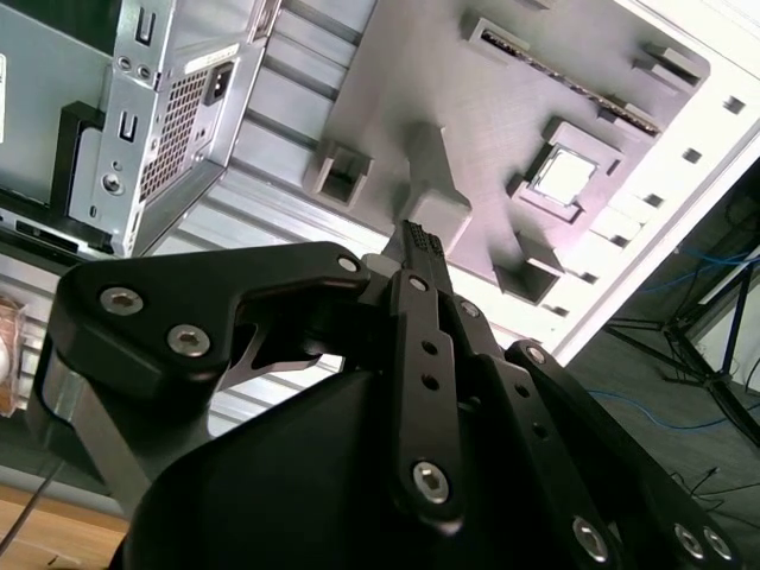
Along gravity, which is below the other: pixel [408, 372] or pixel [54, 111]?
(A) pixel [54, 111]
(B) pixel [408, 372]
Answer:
A
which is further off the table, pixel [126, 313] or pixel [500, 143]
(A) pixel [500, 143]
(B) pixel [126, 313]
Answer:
B
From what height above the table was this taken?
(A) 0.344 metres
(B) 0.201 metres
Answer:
A
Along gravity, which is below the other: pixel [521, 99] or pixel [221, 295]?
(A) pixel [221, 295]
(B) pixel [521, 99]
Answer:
B
